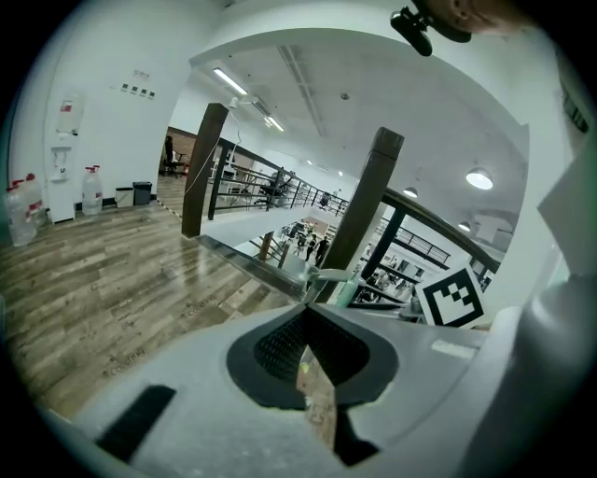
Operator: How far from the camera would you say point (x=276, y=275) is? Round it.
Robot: 48 inches.
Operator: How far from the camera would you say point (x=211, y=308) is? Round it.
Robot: 28 inches.
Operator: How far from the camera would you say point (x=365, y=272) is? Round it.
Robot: 32 inches.
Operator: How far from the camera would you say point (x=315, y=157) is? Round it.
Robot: 229 inches.
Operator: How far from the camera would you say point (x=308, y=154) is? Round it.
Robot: 231 inches.
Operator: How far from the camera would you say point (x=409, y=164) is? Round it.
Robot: 169 inches.
